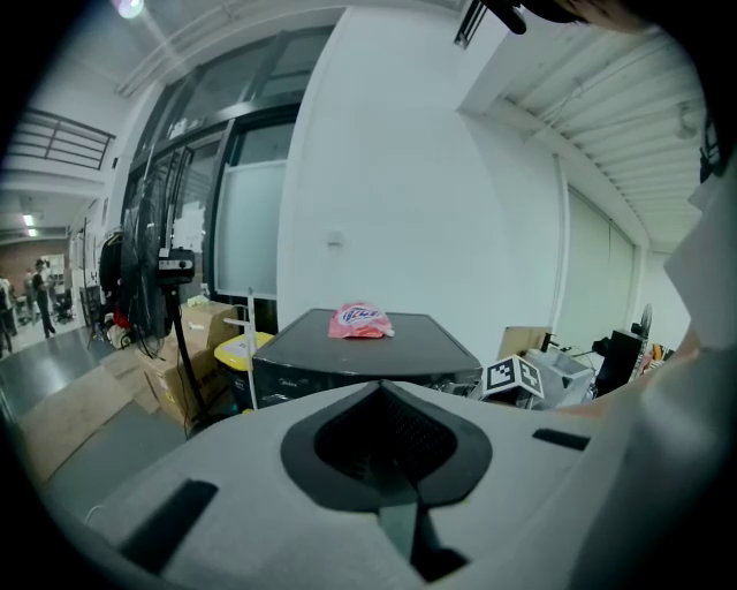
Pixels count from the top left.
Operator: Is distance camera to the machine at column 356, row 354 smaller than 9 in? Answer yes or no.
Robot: No.
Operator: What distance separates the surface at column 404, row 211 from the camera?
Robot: About 100.6 cm.
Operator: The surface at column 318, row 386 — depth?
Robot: About 36.0 cm.
